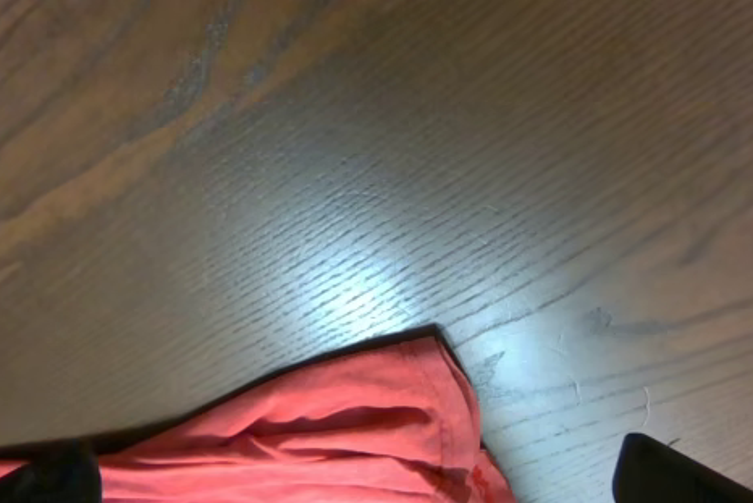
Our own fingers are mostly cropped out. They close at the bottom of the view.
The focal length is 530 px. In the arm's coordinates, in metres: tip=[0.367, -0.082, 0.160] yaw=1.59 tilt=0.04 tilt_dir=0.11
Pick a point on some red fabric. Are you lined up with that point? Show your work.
Red fabric: at (330, 476)
Where the gripper would land: (353, 196)
Error right in the picture ~ -0.014 m
Error up in the picture ~ -0.180 m
Picture right, in the arm's axes = (cos(yaw), sin(yaw)) = (cos(1.59), sin(1.59)) = (-0.019, 1.000)
Picture up, in the arm's axes = (-sin(yaw), cos(yaw)) = (-1.000, -0.019)
Move = error right * picture right + error up * picture up = -0.014 * (-0.019, 1.000) + (-0.180) * (-1.000, -0.019) = (0.180, -0.011) m
Goal = tip + move = (0.367, -0.082) + (0.180, -0.011) = (0.547, -0.093) m
Distance to move = sqrt(0.180**2 + (-0.011)**2) = 0.180 m
Lined up (within 0.02 m)? 0.180 >= 0.02, so no
